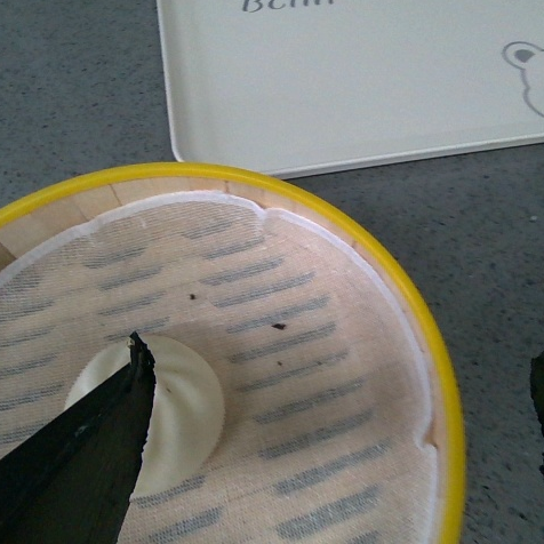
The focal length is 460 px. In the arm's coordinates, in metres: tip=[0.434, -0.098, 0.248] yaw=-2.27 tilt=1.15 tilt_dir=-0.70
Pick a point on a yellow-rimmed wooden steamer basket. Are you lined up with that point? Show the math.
Yellow-rimmed wooden steamer basket: pixel (226, 261)
Going straight down, the gripper lands at: (318, 473)
Gap right in the picture ≈ -0.044 m
Gap up in the picture ≈ 0.095 m
Picture right, in the arm's axes = (cos(yaw), sin(yaw)) = (cos(-2.27), sin(-2.27)) = (-0.644, -0.765)
Picture up, in the arm's axes = (-sin(yaw), cos(yaw)) = (0.765, -0.644)
Move = gap right * picture right + gap up * picture up = -0.044 * (-0.644, -0.765) + 0.095 * (0.765, -0.644) = (0.101, -0.028) m
Target = tip + move = (0.434, -0.098) + (0.101, -0.028) = (0.535, -0.126) m
Length of the move = sqrt(0.101^2 + (-0.028)^2) = 0.105 m
Lined up (within 0.02 m)? 0.105 >= 0.02, so no
